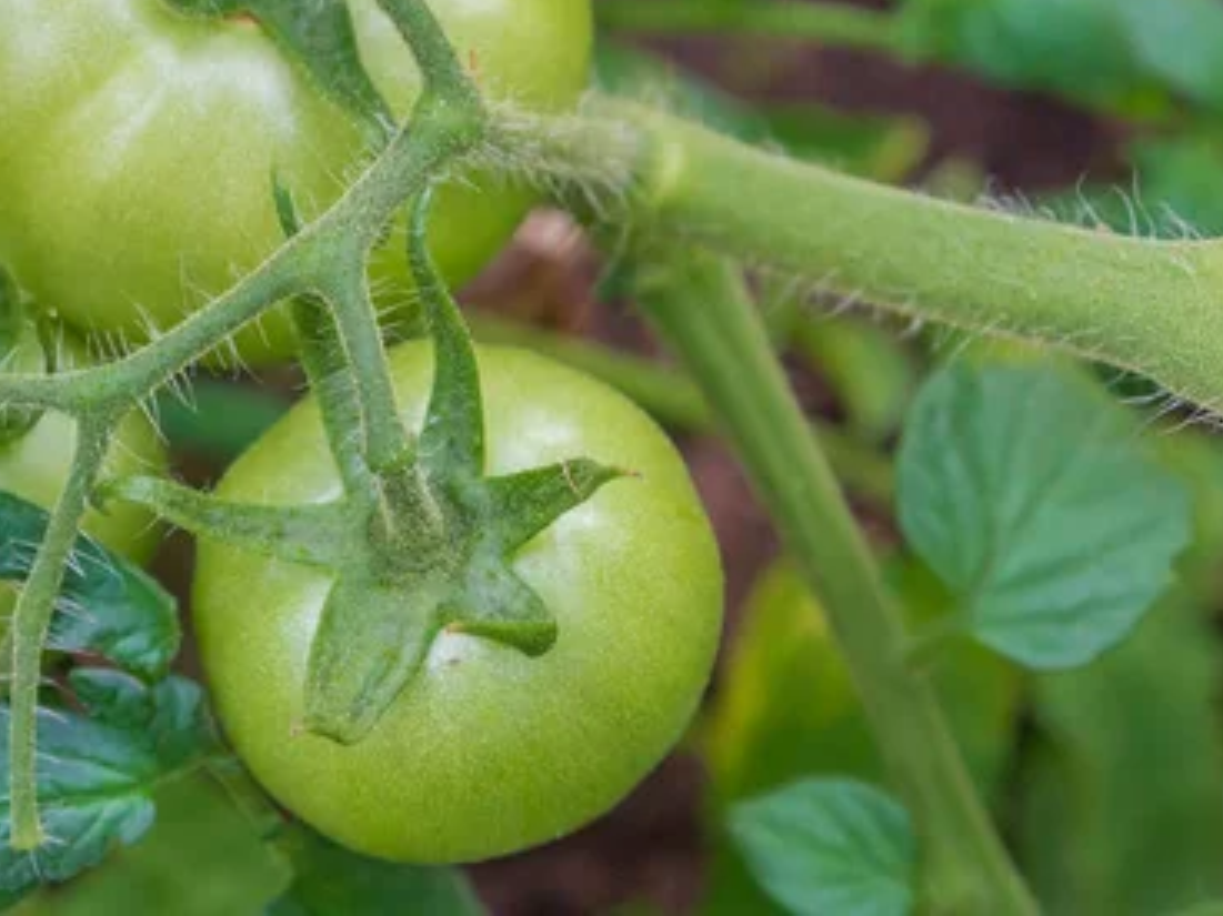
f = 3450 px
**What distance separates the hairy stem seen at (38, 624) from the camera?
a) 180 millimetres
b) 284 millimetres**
b) 284 millimetres

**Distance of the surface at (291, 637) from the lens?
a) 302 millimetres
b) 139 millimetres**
a) 302 millimetres

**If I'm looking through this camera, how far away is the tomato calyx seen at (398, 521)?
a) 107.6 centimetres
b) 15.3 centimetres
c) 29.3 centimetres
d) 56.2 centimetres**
c) 29.3 centimetres

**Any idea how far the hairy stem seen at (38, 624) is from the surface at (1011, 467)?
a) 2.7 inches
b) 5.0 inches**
b) 5.0 inches

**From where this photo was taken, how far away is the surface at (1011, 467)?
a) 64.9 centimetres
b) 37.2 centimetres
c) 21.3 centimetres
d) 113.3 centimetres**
b) 37.2 centimetres

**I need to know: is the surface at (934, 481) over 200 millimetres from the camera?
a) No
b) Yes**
b) Yes

